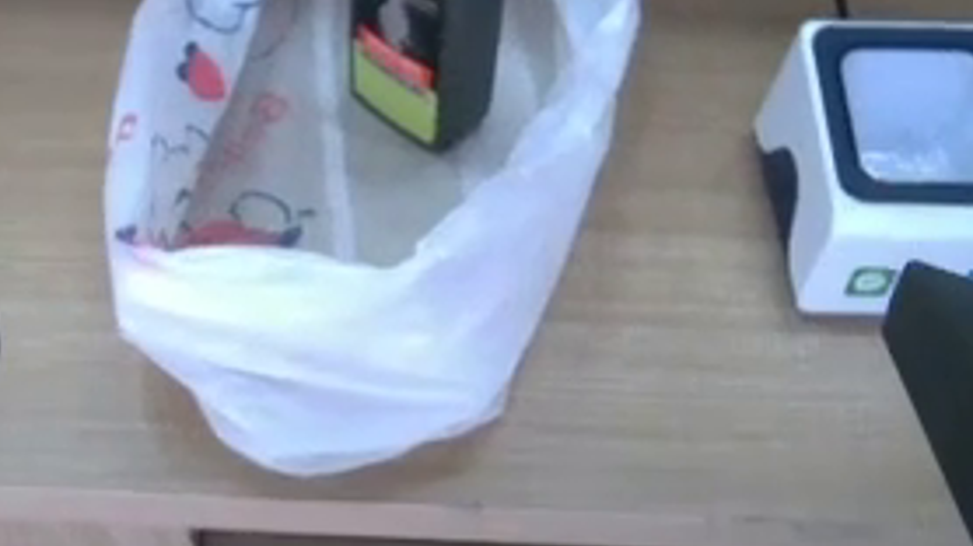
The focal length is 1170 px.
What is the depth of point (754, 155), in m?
0.541
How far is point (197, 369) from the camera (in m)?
0.413
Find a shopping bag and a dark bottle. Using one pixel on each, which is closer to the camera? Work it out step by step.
Shopping bag: pixel (257, 127), depth: about 54.4 cm
Dark bottle: pixel (428, 8), depth: about 47.4 cm
Depths: 47.4 < 54.4
Closer: dark bottle
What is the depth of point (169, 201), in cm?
43.8
